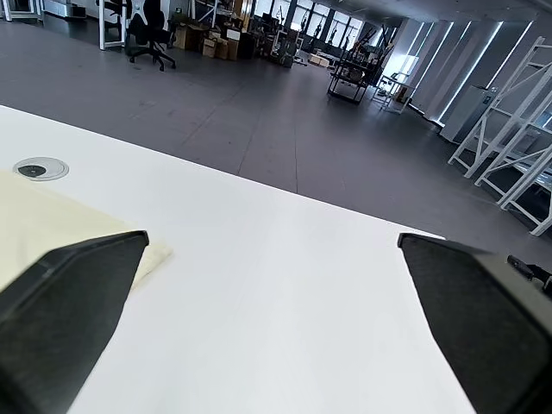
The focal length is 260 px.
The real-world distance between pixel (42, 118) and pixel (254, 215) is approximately 398 mm.
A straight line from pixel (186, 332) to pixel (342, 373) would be 158 mm long.
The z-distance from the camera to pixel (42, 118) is 442 mm.
